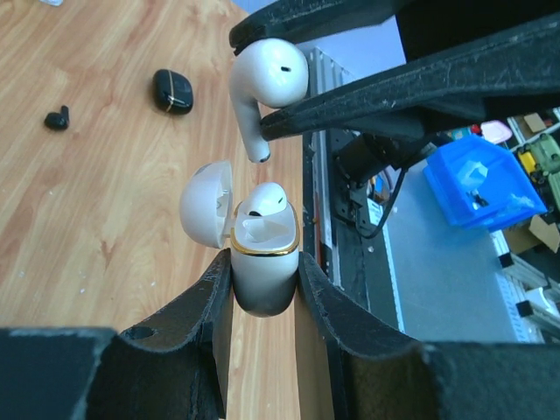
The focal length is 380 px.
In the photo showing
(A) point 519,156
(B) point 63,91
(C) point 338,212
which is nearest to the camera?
(B) point 63,91

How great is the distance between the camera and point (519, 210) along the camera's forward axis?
2.376 ft

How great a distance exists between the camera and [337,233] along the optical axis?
49.9cm

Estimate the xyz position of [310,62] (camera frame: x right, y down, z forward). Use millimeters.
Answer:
(59, -288, 743)

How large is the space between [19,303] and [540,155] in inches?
181.34

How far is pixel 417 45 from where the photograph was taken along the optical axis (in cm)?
13.7

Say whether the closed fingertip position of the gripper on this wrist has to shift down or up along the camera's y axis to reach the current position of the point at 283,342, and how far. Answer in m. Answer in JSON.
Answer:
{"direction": "down", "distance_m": 0.108}

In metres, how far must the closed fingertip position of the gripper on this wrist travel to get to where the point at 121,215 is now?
0.214

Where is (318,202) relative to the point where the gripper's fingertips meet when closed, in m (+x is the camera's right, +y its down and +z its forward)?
(0.057, -0.029, 0.363)

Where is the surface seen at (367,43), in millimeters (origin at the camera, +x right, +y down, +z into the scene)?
(173, -329, 751)

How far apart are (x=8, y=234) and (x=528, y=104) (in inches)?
11.97

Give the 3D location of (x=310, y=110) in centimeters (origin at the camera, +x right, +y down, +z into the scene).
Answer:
(0.7, -2.3, 8.6)

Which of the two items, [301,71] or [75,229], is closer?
[301,71]

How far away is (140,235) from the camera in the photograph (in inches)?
12.61

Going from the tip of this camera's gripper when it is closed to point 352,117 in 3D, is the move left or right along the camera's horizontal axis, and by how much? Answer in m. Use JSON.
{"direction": "right", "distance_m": 0.022}

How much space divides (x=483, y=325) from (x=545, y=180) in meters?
3.855

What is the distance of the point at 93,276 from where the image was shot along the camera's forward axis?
0.918 feet

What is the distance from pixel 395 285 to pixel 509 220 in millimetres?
431

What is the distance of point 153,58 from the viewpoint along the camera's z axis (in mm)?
439

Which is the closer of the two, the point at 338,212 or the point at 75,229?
the point at 75,229

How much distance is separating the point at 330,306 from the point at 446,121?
8.2 centimetres

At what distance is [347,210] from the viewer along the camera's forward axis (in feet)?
1.735

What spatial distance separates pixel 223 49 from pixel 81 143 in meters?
0.291

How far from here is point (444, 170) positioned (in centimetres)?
73.3

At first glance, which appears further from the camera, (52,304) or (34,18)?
(34,18)

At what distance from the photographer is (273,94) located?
8.4 cm

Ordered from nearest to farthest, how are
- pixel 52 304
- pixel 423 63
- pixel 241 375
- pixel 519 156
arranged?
1. pixel 423 63
2. pixel 52 304
3. pixel 241 375
4. pixel 519 156
